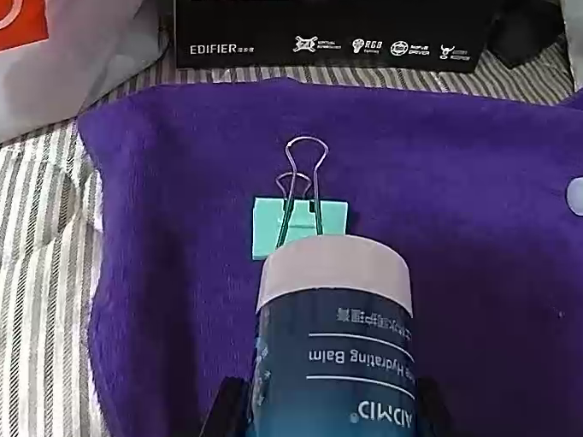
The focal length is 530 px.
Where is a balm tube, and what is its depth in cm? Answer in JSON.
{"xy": [331, 399], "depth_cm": 9.0}
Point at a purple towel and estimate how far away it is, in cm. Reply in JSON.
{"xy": [507, 314], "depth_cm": 23.6}
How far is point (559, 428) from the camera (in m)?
0.207
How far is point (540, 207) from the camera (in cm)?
27.9
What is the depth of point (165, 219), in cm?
21.6
